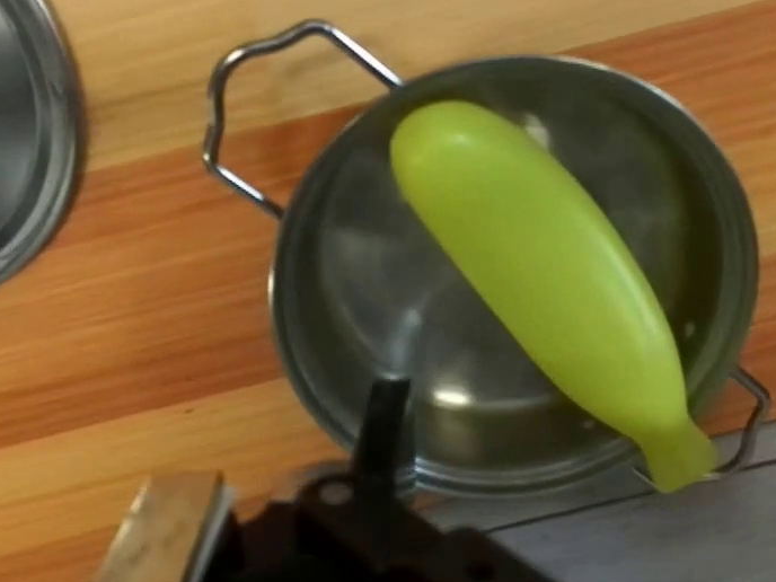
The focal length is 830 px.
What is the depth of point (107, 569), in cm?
10.0
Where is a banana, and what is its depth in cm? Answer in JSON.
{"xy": [549, 270], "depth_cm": 16.7}
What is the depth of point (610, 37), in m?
0.179
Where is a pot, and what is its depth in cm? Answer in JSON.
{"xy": [364, 283], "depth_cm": 19.2}
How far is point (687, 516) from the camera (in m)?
0.199
